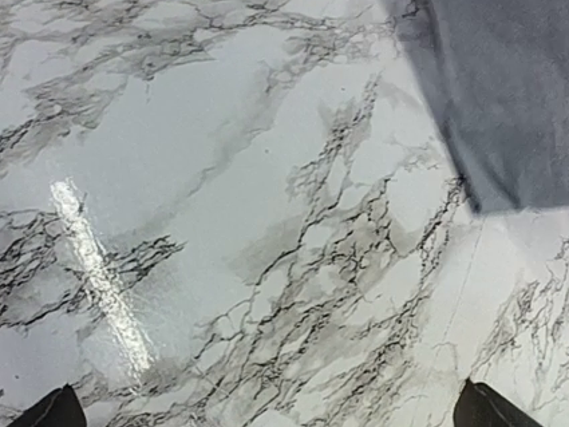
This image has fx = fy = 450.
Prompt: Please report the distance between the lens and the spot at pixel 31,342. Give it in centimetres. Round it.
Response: 19 centimetres

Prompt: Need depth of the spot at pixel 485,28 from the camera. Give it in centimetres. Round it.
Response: 29 centimetres

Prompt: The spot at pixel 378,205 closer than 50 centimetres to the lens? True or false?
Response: true

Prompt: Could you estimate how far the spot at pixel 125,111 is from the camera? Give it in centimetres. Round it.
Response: 24 centimetres

